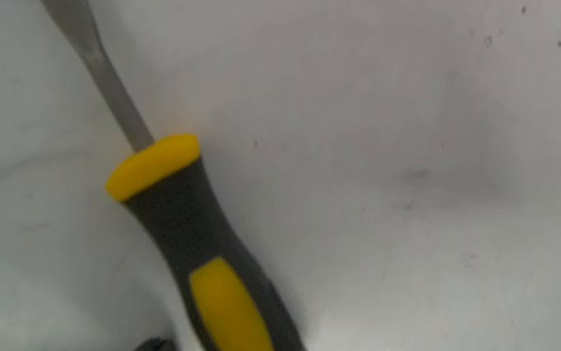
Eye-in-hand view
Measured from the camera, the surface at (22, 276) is 3.9 inches away.
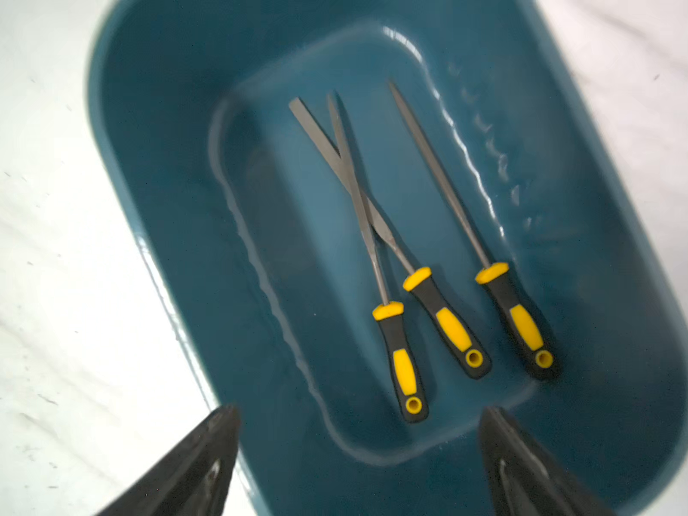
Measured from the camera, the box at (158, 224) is 4.7 inches away.
